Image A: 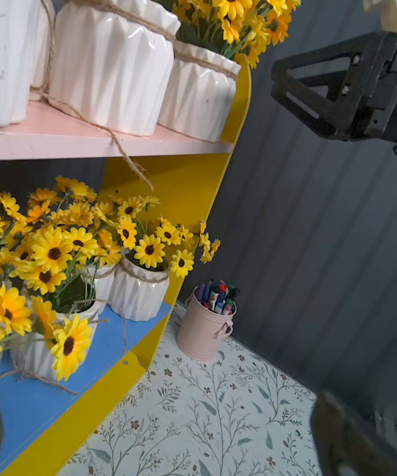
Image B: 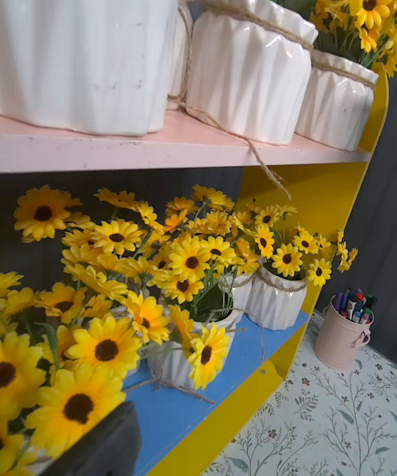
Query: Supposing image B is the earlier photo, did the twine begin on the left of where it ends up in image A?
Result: No.
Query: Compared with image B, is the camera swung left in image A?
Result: No.
